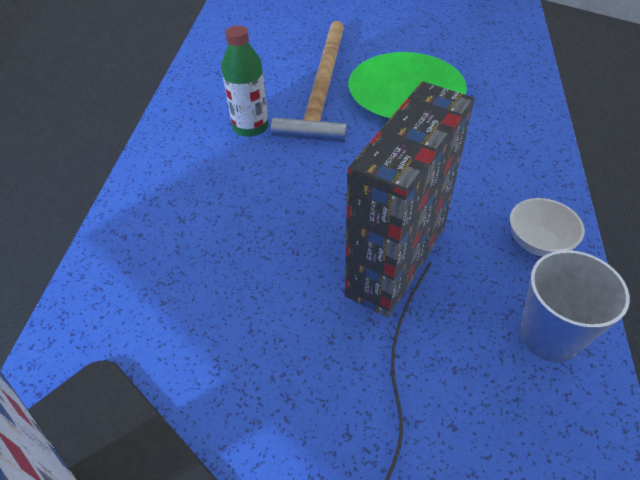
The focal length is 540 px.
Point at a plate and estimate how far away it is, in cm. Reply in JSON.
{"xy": [398, 79], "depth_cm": 89.8}
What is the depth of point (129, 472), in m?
0.497
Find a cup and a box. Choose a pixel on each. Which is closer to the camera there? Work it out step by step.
Cup: at (573, 298), depth ≈ 57.7 cm
Box: at (402, 194), depth ≈ 45.8 cm
Depths: 45.8 < 57.7
Answer: box
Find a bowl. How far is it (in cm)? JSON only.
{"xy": [545, 226], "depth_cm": 68.3}
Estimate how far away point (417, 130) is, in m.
0.503
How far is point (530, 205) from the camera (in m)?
0.679
